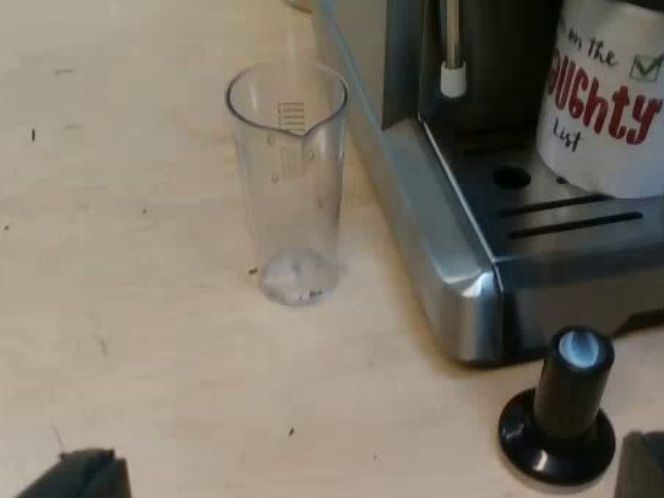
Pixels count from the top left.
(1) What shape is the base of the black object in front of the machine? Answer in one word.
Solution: Round
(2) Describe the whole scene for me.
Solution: A metallic coffee machine stands on the right of a light wooden surface, with a printed mug on its drip tray. A clear plastic measuring cup stands to the left of the machine, and a black object with a round base and an upright handle is in front of it. Small dark specks are scattered over the surface, and dark gripper tips show at the bottom corners.
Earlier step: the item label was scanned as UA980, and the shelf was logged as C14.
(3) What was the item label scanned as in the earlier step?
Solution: The item label was scanned as UA980.
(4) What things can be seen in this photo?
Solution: There is a clear measuring cup, a silver coffee machine, a printed white mug and a black tamper-like object on a pale wooden surface.
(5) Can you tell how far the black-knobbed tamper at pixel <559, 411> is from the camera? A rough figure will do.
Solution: Its depth is about 347 mm.
